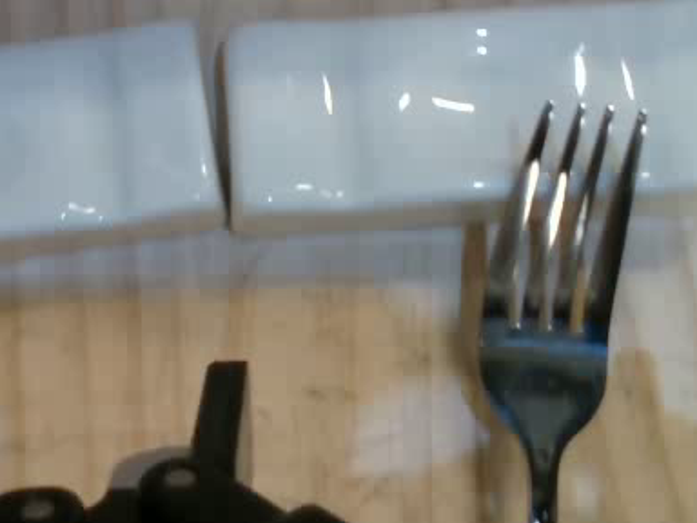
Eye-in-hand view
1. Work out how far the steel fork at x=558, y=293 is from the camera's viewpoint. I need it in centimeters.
22 cm
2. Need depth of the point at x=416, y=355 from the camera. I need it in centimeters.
24 cm
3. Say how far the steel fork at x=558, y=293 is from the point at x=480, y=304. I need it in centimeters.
2 cm
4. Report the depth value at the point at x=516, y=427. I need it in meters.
0.23 m
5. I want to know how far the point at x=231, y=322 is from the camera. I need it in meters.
0.24 m
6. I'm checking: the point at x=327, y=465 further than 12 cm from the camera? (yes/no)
Yes
